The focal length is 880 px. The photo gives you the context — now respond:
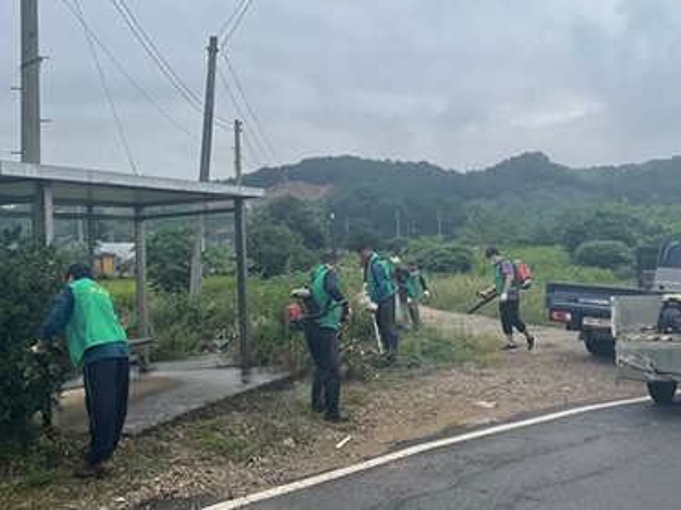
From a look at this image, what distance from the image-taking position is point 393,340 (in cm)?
1171

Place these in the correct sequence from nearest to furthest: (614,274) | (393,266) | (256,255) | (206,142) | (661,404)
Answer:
(661,404) < (393,266) < (206,142) < (256,255) < (614,274)

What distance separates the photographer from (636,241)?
46819 millimetres

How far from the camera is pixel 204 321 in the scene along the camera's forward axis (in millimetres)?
14022

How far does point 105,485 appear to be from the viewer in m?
6.35

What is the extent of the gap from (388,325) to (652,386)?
11.6 feet

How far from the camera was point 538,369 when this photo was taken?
1250 centimetres

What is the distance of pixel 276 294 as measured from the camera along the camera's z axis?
13835 millimetres

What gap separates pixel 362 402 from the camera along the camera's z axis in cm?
972

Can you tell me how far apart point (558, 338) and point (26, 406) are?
12.5m

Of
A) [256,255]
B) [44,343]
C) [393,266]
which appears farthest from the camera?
[256,255]

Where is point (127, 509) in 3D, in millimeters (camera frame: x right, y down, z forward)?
(-1422, 1700, 5920)

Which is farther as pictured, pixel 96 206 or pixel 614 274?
pixel 614 274

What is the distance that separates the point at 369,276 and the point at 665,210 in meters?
59.2

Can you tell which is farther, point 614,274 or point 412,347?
point 614,274

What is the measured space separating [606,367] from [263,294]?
5.44m

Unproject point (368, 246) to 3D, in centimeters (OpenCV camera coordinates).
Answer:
(37, -11, 1189)

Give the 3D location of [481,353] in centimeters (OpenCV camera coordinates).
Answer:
(218, 151, 1354)

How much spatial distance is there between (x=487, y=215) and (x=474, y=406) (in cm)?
5753

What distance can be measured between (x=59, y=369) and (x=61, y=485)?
0.90 meters

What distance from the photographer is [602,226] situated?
168 ft

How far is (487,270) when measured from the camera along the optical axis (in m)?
38.0

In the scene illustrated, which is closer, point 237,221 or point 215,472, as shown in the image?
point 215,472
